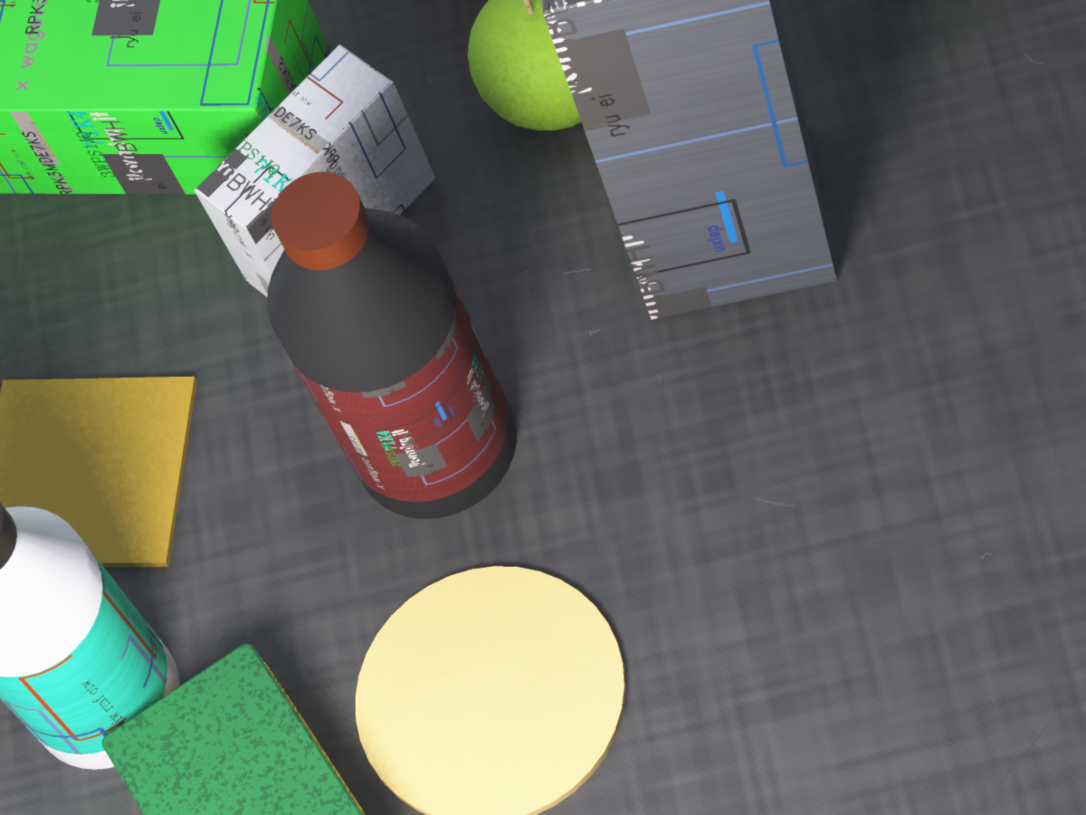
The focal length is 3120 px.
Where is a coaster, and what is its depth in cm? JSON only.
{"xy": [490, 694], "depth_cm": 111.6}
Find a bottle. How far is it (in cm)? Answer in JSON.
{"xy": [387, 350], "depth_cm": 105.3}
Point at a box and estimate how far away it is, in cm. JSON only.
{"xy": [312, 137], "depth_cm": 116.2}
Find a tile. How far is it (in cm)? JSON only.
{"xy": [100, 459], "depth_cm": 119.5}
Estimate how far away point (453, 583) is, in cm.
114.0
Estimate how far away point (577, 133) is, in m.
1.224
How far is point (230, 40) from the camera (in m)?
1.200
